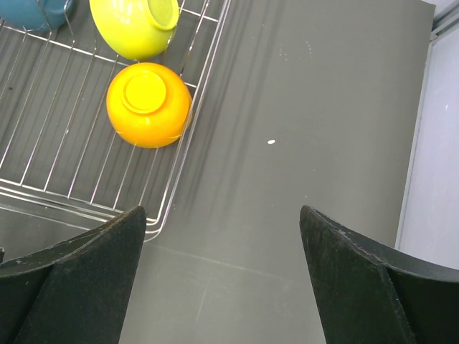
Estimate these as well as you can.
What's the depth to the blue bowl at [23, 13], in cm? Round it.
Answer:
33 cm.
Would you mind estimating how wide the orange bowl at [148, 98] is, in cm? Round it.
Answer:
10 cm.
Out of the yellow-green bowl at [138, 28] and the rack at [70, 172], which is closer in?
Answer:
The yellow-green bowl.
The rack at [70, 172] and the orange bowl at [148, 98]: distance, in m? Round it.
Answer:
0.16 m.
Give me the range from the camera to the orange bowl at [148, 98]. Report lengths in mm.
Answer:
328 mm.
